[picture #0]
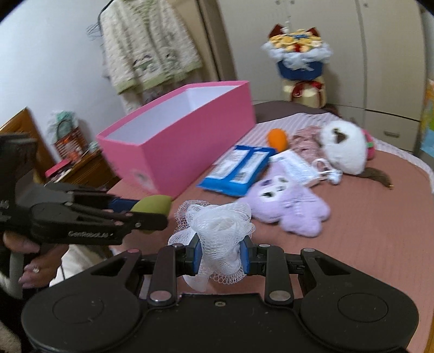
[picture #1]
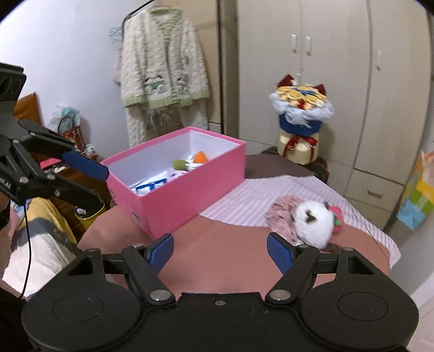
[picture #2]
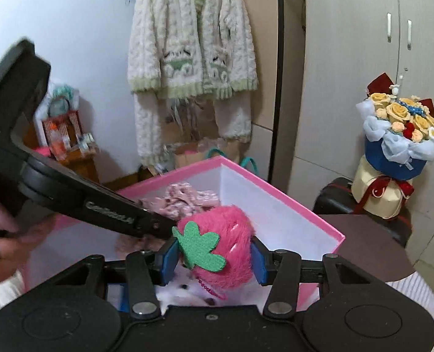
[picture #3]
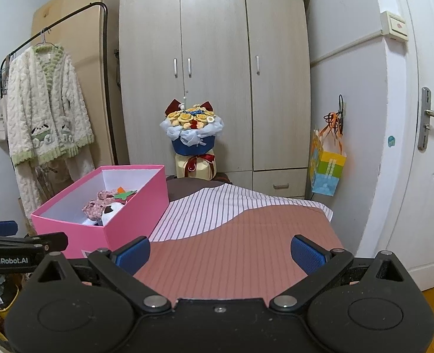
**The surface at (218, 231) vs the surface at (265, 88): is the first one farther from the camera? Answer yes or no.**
No

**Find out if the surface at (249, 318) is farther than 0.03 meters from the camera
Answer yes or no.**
Yes

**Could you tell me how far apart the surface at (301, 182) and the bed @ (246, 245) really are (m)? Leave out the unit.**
0.988

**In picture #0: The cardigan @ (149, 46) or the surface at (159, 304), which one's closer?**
surface at (159, 304)

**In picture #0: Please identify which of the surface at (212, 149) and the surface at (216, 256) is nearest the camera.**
surface at (216, 256)

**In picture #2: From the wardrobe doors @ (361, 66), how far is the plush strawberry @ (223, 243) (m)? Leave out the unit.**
0.780

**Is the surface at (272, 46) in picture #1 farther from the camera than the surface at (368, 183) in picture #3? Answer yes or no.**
Yes

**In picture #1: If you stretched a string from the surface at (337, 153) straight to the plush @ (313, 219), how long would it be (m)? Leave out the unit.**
0.795

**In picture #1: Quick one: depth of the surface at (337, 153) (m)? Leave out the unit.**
0.913

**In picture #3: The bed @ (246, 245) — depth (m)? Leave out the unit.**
0.407

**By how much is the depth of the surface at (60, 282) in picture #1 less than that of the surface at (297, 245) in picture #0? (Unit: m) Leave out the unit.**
0.161

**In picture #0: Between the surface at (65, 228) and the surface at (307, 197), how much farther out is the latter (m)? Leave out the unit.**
0.098

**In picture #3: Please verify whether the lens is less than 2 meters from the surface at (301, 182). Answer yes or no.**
Yes

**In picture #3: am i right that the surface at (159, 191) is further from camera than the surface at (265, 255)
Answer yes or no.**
Yes

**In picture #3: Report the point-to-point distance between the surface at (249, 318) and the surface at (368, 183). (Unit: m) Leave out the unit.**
0.778

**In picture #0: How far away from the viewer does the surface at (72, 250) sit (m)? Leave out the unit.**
0.649

